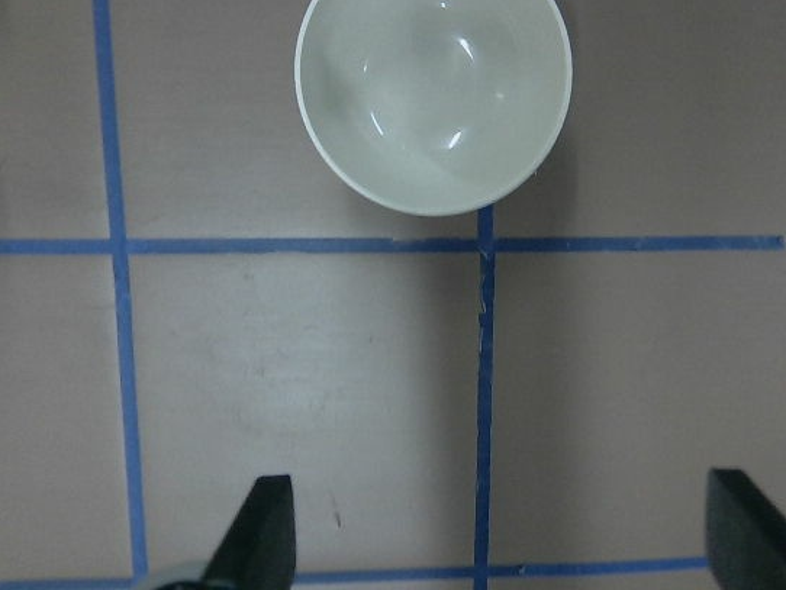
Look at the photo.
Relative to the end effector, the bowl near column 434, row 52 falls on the left.
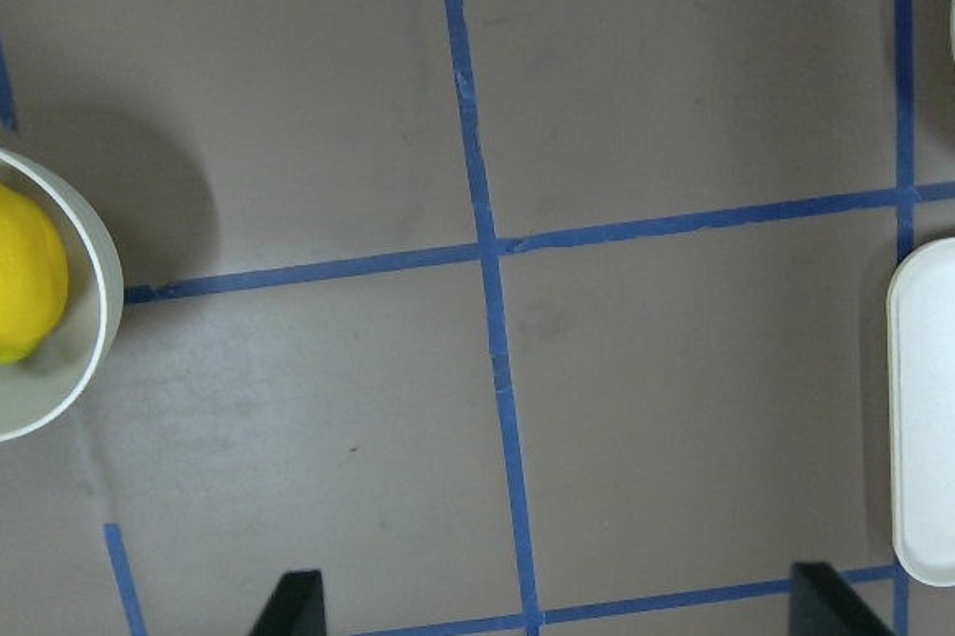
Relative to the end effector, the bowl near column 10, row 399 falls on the left.
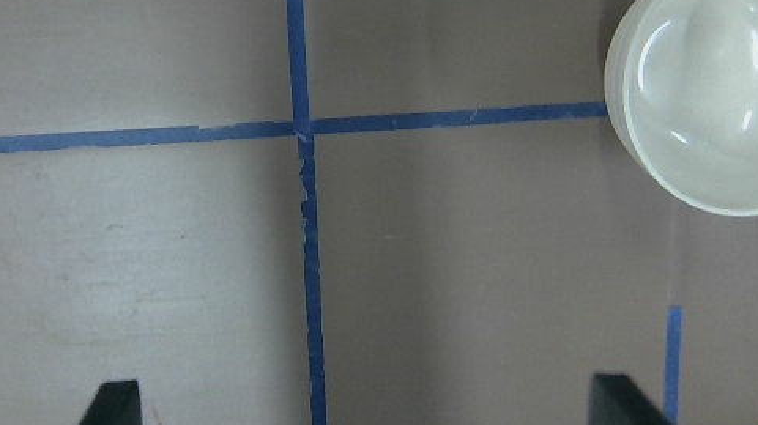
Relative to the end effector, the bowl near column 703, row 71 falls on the right.
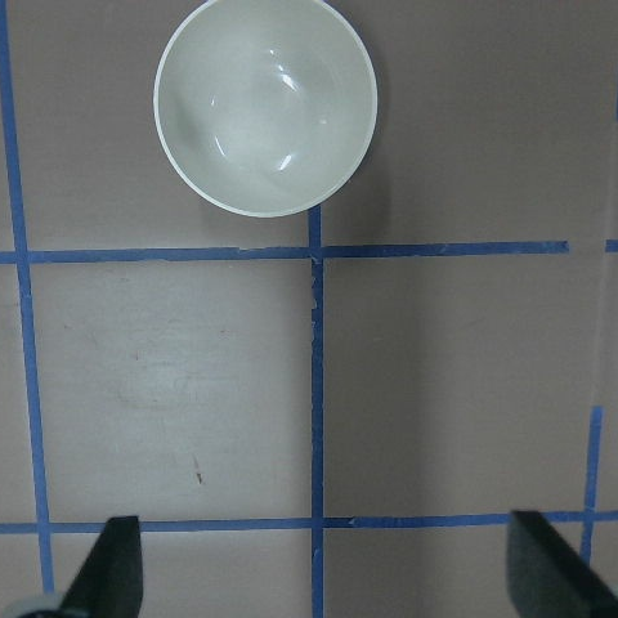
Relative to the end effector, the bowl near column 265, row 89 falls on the left.
